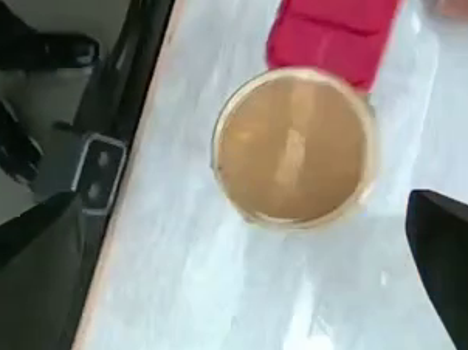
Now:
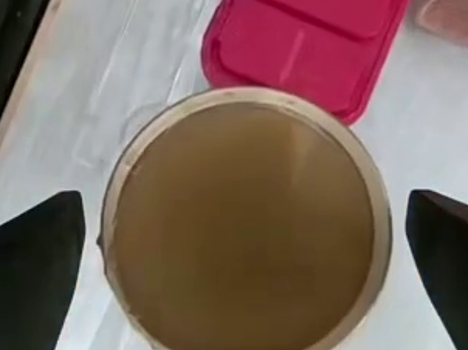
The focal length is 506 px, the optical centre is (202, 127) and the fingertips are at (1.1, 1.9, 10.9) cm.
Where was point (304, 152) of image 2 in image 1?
[325, 103]
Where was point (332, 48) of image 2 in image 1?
[349, 42]
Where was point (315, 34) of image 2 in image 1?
[337, 34]
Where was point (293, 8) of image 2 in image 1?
[321, 20]
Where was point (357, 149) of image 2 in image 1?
[356, 97]
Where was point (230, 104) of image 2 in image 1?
[279, 79]
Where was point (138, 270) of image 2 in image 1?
[235, 176]
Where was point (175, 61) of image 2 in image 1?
[255, 70]
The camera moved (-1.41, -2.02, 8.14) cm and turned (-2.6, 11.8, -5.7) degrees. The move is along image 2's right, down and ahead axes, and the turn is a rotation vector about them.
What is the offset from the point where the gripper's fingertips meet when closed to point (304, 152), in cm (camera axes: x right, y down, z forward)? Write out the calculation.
In image 1: (325, 103)
Lens distortion: small
With the camera's turn undone = (325, 103) rotated by (2.6, -11.8, 5.7) degrees = (222, 88)
Shift in x = 222 − 304 = -82 px
Pixels from centre = 222 − 202 = 20 px
Depth = (focal length × move right − pixels from centre × move ahead) / shift = (506 × (-1.41) − 20 × 8.14) / (-82) = (-713.46 − 162.8) / (-82) = -876.26 / (-82) = 10.7 cm
Right of the camera = (x − centre x) × depth / focal length = (304 − 202) × 10.7 / 506 = 2.2 cm
Down from the camera = (y − centre y) × depth / focal length = (152 − 127) × 10.7 / 506 = 0.5 cm
From the fingertips = (right, down, depth) − fingertips = (2.2, 0.5, 10.7) − (1.1, 1.9, 10.9) = (1.1, -1.4, -0.2) cm
If I closed now, would that point be between the fingertips? maybe
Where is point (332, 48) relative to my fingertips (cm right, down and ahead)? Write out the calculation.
In image 1: (349, 42)
Lens distortion: small
With the camera's turn undone = (349, 42) rotated by (2.6, -11.8, 5.7) degrees = (250, 31)
Shift in x = 250 − 332 = -82 px
Pixels from centre = 250 − 202 = 48 px
Depth = (focal length × move right − pixels from centre × move ahead) / shift = (506 × (-1.41) − 48 × 8.14) / (-82) = (-713.46 − 390.72) / (-82) = -1104.18 / (-82) = 13.5 cm
Right of the camera = (x − centre x) × depth / focal length = (332 − 202) × 13.5 / 506 = 3.5 cm
Down from the camera = (y − centre y) × depth / focal length = (48 − 127) × 13.5 / 506 = -2.1 cm
From the fingertips = (right, down, depth) − fingertips = (3.5, -2.1, 13.5) − (1.1, 1.9, 10.9) = (2.4, -4.0, 2.6) cm
If I closed now, would that point be between the fingertips? no
